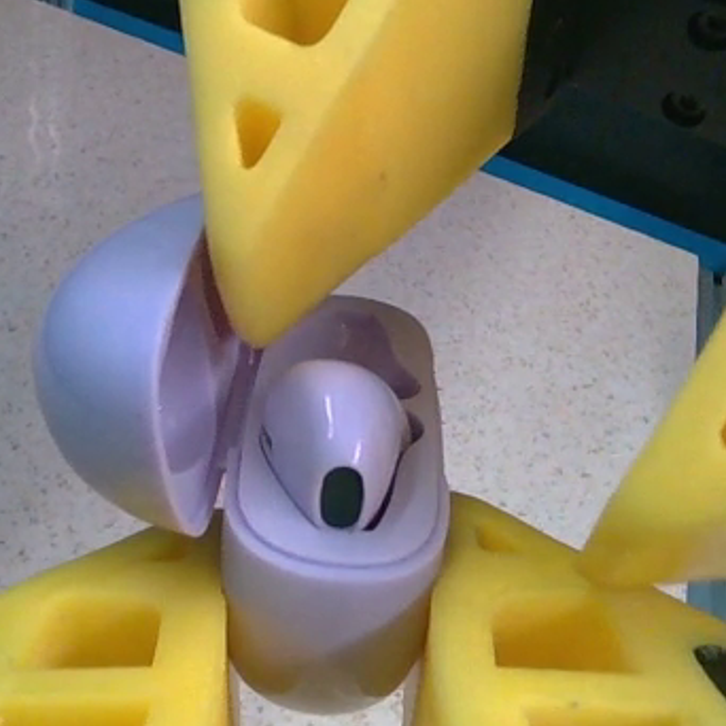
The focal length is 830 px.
the seated purple earbud located at (336, 425) width estimate ... 1.3 centimetres.
the lid located at (141, 359) depth value ... 6.5 centimetres.
range the lid located at (141, 359) to the seated purple earbud located at (336, 425) ... 1.7 centimetres.
